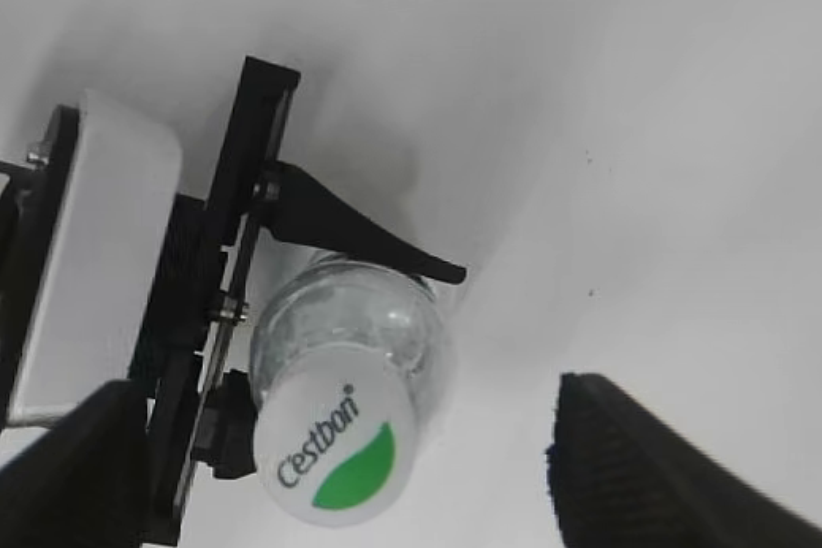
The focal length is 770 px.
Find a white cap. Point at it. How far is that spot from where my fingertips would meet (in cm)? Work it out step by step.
Where the fingertips would meet: at (354, 436), depth ≈ 12.1 cm
White cap: at (334, 445), depth ≈ 14.8 cm
Ahead = object depth - fingertip depth = 14.8 - 12.1 = 2.7 cm
Right of the fingertips ≈ -0.4 cm
Down from the fingertips ≈ 0.7 cm
Straight-line distance = √(ahead² + right² + down²) = √(2.7² + (-0.4)² + 0.7²) = 2.8 cm
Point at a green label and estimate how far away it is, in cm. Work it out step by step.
Pixel: (360, 477)
Edge pixels: (326, 509), (395, 444)
Span in pixels = √((395 - 326)² + (509 - 444)²) = 95 px
True span ≈ 1.8 cm
Distance = focal length × true span / span in pixels = 770 × 1.8 / 95 = 14.6 cm
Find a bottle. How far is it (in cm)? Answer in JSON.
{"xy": [349, 358], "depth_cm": 15.5}
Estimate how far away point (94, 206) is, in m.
0.165
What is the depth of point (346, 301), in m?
0.209
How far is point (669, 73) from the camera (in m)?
0.312
